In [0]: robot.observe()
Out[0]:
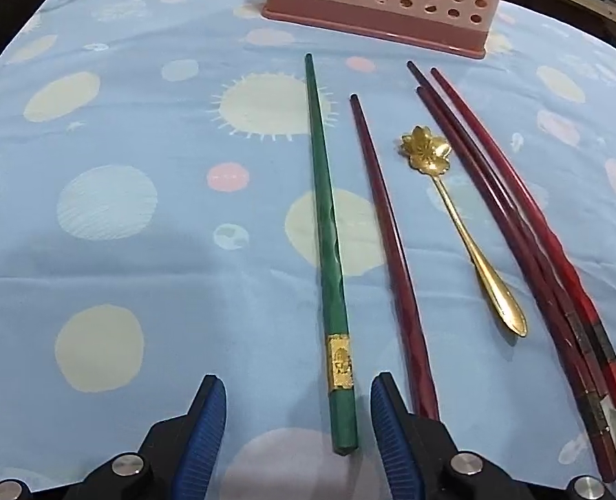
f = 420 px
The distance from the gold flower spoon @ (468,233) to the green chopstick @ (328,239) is 6.7 centimeters.
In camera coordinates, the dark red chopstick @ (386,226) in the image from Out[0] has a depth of 17.9 centimeters.
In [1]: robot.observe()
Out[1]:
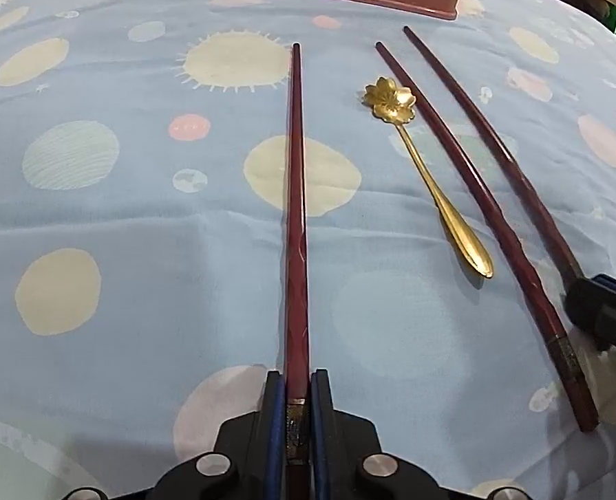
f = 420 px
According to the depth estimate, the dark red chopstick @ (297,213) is 16.3 centimeters from the camera.
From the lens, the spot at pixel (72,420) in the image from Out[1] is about 10.9 centimeters away.
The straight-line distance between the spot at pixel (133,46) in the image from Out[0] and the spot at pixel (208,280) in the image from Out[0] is 21.6 centimeters.
